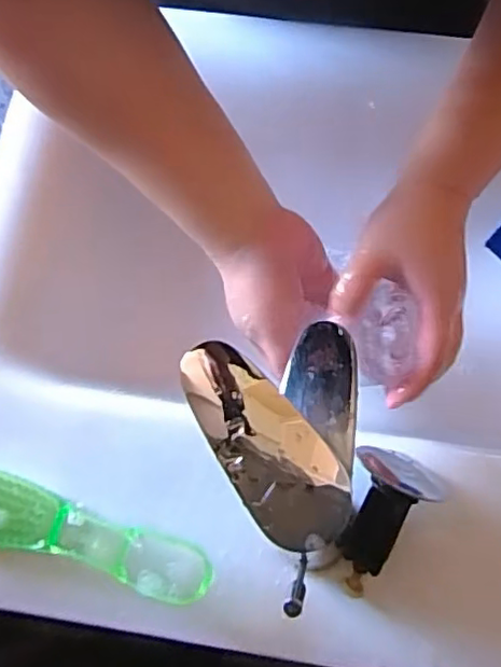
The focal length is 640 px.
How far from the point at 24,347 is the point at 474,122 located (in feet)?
1.129

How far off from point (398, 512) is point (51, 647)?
302 millimetres

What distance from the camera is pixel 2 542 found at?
431 mm

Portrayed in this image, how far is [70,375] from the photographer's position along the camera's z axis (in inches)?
18.82

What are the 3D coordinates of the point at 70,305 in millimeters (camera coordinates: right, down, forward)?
(-127, -24, 486)

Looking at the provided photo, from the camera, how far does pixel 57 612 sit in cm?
44.3

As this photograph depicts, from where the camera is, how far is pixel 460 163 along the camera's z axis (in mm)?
380

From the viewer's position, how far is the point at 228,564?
422 mm

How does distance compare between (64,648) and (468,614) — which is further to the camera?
(64,648)

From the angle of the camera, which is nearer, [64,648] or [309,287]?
[309,287]

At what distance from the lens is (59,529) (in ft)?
1.376

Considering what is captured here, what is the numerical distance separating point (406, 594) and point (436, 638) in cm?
2.9

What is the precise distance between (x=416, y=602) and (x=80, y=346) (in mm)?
282

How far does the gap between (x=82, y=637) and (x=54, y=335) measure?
0.778 feet

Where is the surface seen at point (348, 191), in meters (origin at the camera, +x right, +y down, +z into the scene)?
(0.086, -0.126, 0.537)

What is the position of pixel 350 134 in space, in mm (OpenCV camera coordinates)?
(86, -172, 520)

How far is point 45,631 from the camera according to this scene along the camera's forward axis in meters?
0.539

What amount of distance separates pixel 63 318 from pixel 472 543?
0.322 metres

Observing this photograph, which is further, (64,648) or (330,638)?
(64,648)

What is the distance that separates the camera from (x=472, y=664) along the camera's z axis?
15.54 inches

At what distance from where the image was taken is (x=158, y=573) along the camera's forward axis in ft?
1.281
